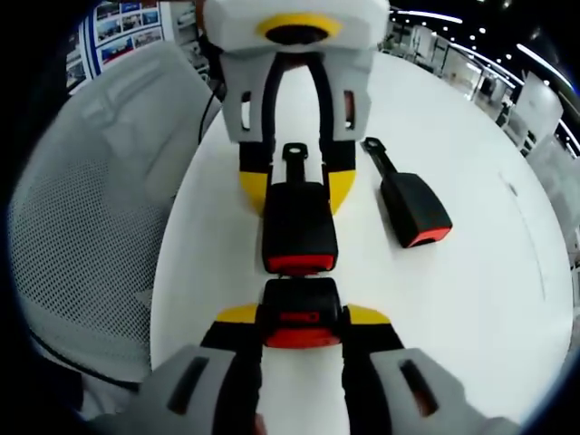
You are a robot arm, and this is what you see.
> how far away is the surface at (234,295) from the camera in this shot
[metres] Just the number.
0.129
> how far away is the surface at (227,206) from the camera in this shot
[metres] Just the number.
0.170
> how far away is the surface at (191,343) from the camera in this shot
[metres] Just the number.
0.106
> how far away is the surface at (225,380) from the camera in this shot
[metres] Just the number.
0.043
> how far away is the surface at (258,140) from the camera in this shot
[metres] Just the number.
0.116
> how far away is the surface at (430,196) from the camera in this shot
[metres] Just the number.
0.138
